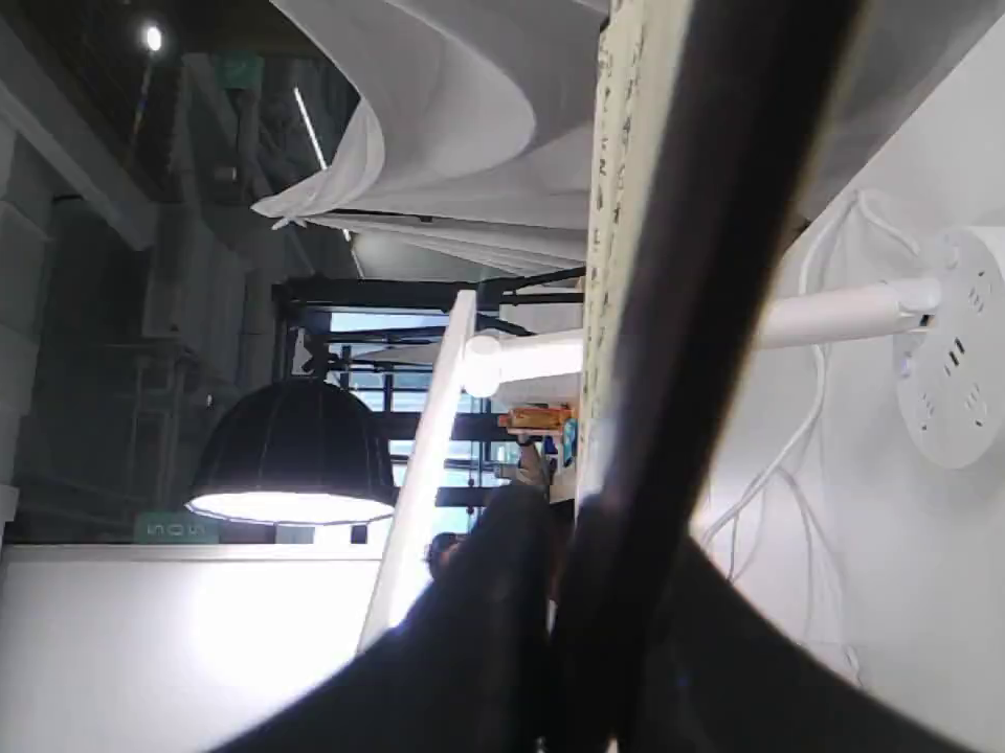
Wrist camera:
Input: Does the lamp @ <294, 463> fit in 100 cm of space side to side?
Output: yes
